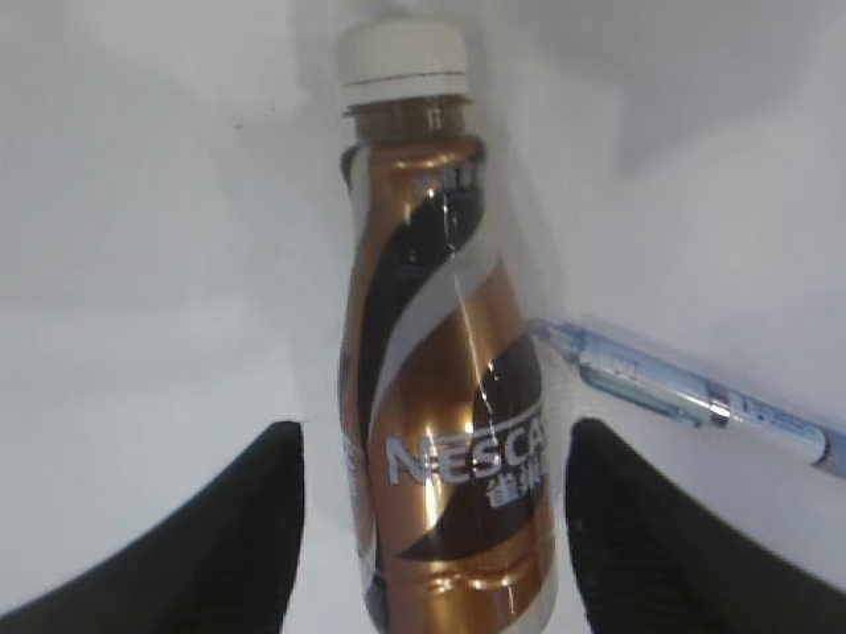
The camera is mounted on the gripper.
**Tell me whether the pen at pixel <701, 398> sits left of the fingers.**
no

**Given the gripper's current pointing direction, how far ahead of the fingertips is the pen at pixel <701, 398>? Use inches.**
3.0 in

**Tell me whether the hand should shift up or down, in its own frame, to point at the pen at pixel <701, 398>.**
down

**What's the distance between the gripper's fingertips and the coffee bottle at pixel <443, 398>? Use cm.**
3.5 cm

